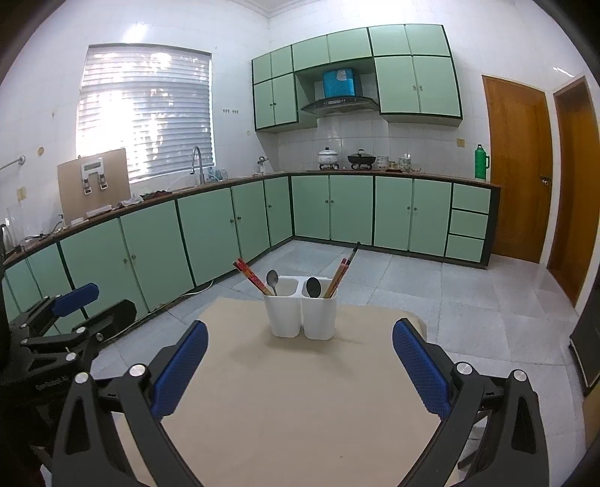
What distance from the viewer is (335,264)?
1990mm

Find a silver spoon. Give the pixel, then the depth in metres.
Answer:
[273, 280], 0.487 metres

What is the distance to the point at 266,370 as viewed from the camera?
404 millimetres

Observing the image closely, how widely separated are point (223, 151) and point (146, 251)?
148.2 cm

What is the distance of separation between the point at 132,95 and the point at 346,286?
241.3 centimetres

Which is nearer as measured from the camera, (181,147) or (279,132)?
(181,147)

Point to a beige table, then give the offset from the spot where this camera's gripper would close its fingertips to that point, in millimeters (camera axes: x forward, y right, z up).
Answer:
[296, 405], offset (199, -6, -216)

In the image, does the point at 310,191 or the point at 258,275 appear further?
the point at 310,191

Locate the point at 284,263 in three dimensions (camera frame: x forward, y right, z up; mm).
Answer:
(2075, -140, -81)

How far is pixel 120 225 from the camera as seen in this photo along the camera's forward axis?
1.051m

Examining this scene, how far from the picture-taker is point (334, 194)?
2.228 m

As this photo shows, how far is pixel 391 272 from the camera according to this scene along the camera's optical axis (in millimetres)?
1776

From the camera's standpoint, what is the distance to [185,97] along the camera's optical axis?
1.646 metres

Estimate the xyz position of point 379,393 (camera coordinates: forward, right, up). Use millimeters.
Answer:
(330, 139, -242)

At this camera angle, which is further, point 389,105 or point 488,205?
point 389,105

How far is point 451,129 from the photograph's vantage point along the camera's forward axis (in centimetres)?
175.8

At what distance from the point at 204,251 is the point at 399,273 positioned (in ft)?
5.086

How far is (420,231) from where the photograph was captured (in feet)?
6.201

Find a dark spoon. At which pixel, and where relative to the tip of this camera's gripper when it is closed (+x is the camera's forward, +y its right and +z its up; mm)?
[313, 287], offset (343, 27, -32)

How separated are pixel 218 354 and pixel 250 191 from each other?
1706 mm

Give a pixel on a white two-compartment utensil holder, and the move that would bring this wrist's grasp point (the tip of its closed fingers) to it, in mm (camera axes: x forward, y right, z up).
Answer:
(302, 315), offset (337, 4, -88)
